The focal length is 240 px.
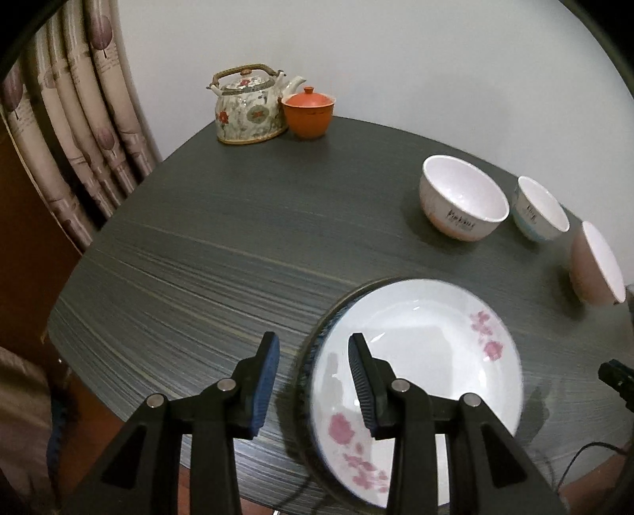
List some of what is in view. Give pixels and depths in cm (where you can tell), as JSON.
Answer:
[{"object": "dark table", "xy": [238, 238], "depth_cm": 24.9}, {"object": "large pink bowl", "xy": [594, 264]}, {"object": "orange lidded cup", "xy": [308, 113], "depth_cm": 31.6}, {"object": "flowered teapot", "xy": [250, 105], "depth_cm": 30.9}]

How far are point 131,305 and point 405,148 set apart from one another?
0.46m

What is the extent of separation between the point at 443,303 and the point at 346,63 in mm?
450

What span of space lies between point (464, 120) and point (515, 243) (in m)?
0.27

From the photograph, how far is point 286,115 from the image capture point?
0.34 metres

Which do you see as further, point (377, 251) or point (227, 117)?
point (227, 117)

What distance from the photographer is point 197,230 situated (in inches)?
10.09

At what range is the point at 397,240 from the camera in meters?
0.25

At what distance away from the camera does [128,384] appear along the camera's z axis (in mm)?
158

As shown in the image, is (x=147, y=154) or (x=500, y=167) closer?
(x=500, y=167)

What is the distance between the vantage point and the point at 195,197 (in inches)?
11.32

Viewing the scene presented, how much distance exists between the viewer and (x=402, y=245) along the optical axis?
0.25 m

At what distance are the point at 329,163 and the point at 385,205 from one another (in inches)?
4.39

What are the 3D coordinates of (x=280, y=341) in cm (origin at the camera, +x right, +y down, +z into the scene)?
(-2.7, 5.6, 19.1)

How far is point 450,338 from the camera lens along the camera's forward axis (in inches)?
6.97

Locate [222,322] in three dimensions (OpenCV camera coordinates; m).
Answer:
(-0.079, 0.043, 0.199)

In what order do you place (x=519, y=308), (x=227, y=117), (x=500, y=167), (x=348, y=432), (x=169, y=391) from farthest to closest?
(x=500, y=167) > (x=227, y=117) > (x=519, y=308) > (x=169, y=391) > (x=348, y=432)

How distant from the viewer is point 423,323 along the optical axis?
180 millimetres
